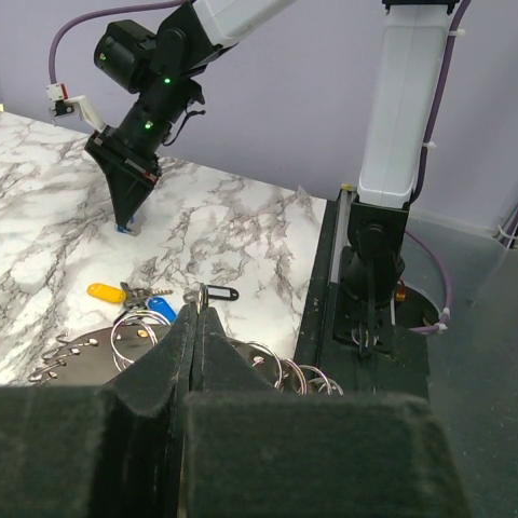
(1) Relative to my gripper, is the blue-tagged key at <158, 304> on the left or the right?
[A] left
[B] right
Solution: [A] left
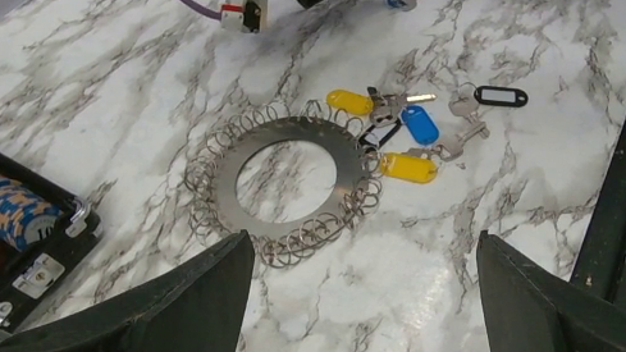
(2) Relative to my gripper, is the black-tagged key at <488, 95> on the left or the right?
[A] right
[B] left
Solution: [A] right
